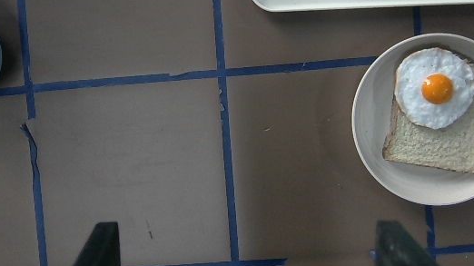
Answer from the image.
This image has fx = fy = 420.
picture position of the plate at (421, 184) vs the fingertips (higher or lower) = Higher.
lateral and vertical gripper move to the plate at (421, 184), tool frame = 23.6cm to the right; 10.4cm down.
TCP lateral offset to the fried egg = 23.9cm to the right.
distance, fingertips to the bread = 42.7cm.
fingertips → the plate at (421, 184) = 42.2cm.
